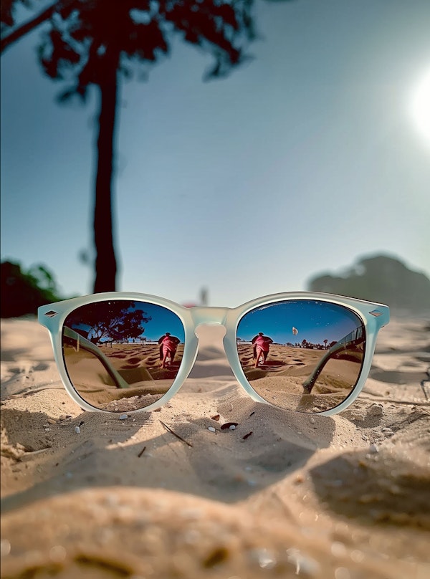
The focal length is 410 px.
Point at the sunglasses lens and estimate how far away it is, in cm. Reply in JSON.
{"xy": [302, 354], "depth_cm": 16.5}
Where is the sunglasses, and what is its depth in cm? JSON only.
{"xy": [256, 349], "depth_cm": 17.0}
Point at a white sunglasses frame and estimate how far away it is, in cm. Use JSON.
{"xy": [215, 317], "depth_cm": 17.3}
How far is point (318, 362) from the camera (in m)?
0.16
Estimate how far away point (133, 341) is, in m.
0.17
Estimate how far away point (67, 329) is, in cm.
16.1
